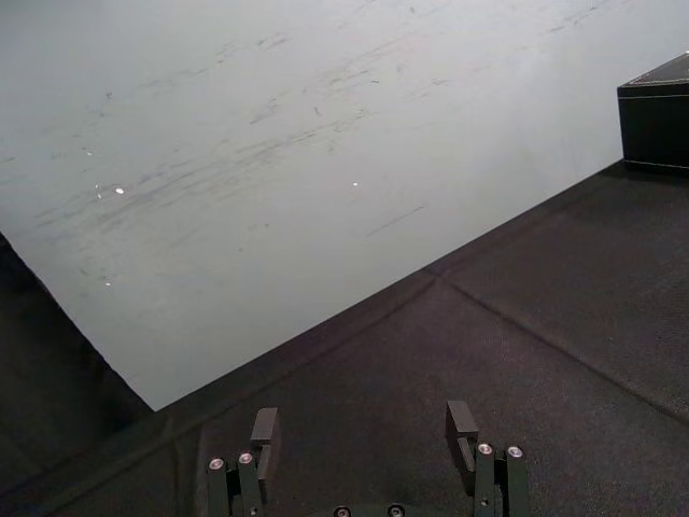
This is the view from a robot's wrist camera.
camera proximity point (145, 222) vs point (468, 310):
point (468, 310)
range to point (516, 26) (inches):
25.8
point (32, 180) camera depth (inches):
23.4
